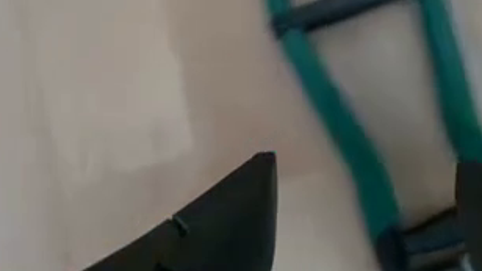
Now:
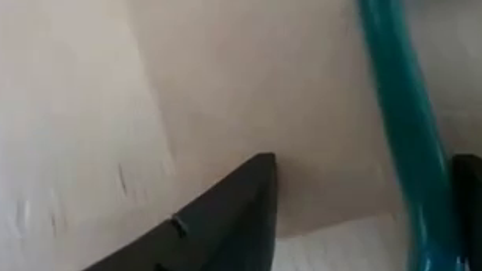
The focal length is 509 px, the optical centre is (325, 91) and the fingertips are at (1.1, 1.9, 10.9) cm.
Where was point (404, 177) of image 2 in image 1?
[339, 143]
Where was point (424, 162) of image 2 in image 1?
[349, 136]
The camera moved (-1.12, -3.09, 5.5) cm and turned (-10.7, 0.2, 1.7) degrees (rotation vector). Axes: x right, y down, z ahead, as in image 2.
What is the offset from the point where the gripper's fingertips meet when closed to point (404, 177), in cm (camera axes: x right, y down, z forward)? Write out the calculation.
In image 1: (339, 143)
Lens distortion: small
Without the rotation = (339, 143) rotated by (10.7, -0.2, -1.7) degrees = (337, 47)
Shift in y = 47 − 177 = -130 px
Pixels from centre = 47 − 91 = -44 px
Depth = (focal length × move down − pixels from centre × move ahead) / shift = (509 × (-3.09) − (-44) × 5.5) / (-130) = (-1572.81 − (-242)) / (-130) = -1330.81 / (-130) = 10.2 cm
Right of the camera = (x − centre x) × depth / focal length = (404 − 325) × 10.2 / 509 = 1.6 cm
Down from the camera = (y − centre y) × depth / focal length = (177 − 91) × 10.2 / 509 = 1.7 cm
Offset = (right, down, depth) − fingertips = (1.6, 1.7, 10.2) − (1.1, 1.9, 10.9) = (0.5, -0.2, -0.7) cm
Between the fingers? yes
